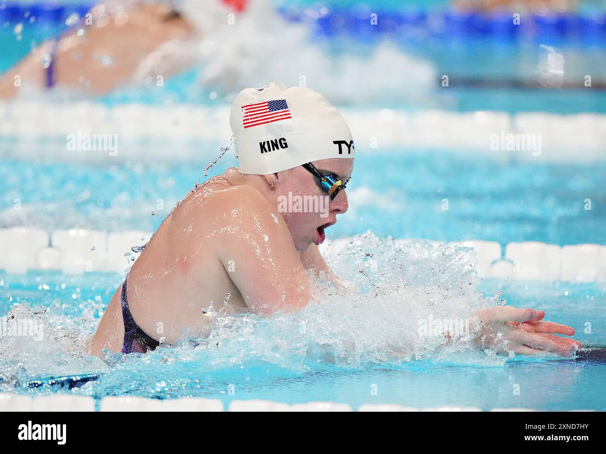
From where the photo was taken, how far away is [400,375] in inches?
184

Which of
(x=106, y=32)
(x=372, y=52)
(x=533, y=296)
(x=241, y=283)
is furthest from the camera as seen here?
(x=372, y=52)

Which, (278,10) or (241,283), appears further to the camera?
(278,10)

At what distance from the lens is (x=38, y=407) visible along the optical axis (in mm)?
4211

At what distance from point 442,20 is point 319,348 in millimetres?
15946

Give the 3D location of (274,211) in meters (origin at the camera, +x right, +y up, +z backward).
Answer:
(-0.08, 0.04, -4.42)

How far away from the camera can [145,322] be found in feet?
14.6

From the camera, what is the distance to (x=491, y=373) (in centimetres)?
468

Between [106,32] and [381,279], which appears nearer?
[381,279]

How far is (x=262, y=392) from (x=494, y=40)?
15.6 metres

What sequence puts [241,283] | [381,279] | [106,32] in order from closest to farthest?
[241,283] → [381,279] → [106,32]

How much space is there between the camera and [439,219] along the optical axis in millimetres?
9461

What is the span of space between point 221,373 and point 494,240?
428 centimetres

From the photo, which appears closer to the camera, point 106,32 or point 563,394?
point 563,394

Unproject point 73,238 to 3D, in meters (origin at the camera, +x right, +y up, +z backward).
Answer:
(-1.18, -0.06, -8.12)

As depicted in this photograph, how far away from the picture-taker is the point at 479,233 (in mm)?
8922

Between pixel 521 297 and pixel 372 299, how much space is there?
2564 mm

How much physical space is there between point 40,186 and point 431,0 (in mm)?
16015

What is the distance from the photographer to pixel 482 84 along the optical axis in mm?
15812

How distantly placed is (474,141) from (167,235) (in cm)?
877

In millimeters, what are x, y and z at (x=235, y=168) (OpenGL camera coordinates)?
(-205, 176, -4738)

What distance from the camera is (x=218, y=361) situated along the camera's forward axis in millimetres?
4609

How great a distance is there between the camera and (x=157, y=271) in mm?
4363
